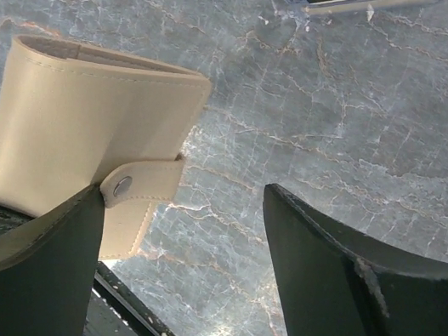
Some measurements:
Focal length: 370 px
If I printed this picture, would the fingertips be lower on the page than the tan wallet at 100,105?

yes

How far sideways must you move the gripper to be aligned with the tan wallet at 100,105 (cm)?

2.7 cm to the left

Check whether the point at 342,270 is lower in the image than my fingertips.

yes

